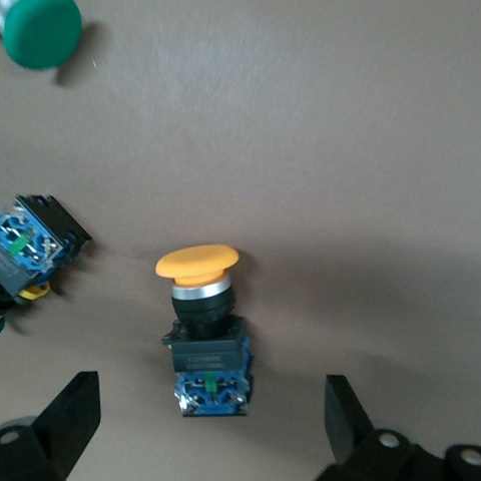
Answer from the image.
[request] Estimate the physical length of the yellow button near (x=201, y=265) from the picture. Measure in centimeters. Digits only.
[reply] 3.7
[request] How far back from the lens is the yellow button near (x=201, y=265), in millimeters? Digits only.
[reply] 170
